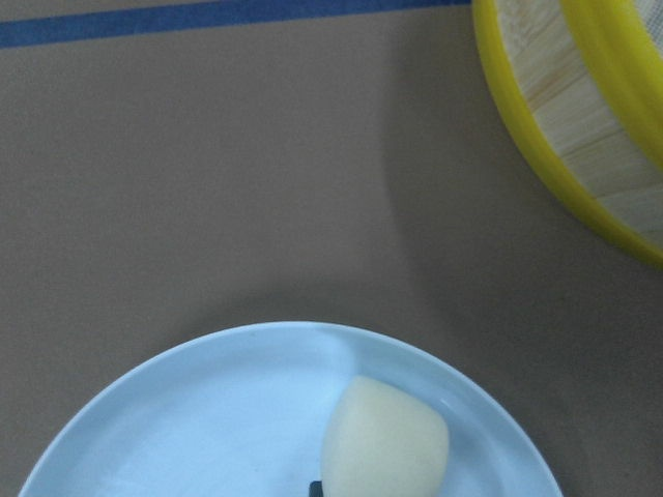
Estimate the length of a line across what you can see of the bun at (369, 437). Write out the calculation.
Real span ~ 3.5 cm
Edge pixels: (325, 435), (448, 443)
Span in the image = sqrt((448 - 325)**2 + (443 - 435)**2) = 123 px
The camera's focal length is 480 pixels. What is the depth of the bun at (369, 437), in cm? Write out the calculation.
Distance = focal length * real span / span in the image = 480 * 3.5 / 123 = 13.7 cm
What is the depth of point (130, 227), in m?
0.171
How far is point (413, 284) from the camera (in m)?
0.173
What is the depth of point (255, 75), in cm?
17.4
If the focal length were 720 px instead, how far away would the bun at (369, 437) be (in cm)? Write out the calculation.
Distance = focal length * real span / span in the image = 720 * 3.5 / 123 = 20.5 cm
